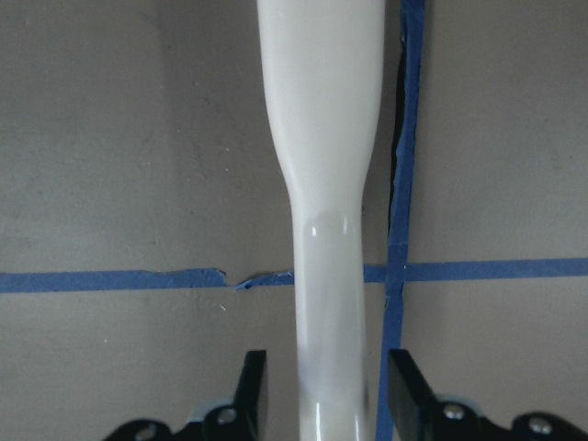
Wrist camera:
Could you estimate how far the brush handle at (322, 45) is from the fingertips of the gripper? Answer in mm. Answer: 116 millimeters
